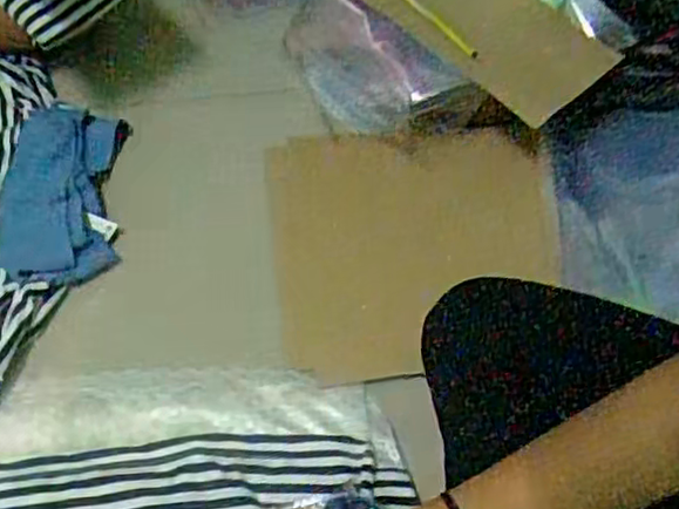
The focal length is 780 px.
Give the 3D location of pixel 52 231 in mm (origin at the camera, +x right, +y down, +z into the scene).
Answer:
(-247, -20, 666)

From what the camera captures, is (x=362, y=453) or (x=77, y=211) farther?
(x=77, y=211)

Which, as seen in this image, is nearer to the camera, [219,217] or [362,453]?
[362,453]

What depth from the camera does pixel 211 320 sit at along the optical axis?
2.865 feet

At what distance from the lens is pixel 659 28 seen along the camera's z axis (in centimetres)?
71.6

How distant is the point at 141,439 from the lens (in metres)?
0.592

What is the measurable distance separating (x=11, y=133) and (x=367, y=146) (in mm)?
350

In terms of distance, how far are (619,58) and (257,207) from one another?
385 millimetres

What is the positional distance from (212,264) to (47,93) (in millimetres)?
246

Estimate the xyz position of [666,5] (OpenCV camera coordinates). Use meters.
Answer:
(0.300, -0.228, 0.710)

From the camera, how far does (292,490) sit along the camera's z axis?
0.559 metres

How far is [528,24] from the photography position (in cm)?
71.8

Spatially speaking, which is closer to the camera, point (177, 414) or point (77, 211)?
point (177, 414)

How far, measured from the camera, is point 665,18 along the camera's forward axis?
2.341 feet

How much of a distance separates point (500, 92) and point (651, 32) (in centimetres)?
15.0

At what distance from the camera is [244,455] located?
576 millimetres

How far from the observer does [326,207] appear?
0.805m

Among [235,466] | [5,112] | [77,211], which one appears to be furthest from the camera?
[5,112]

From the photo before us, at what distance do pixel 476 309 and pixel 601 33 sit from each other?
31.9cm

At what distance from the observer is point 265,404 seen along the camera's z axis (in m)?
0.616

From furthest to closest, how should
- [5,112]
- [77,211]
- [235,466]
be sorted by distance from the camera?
1. [5,112]
2. [77,211]
3. [235,466]

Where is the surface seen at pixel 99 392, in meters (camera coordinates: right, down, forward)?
(-0.192, 0.110, 0.623)

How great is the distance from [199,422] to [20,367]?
15.4cm
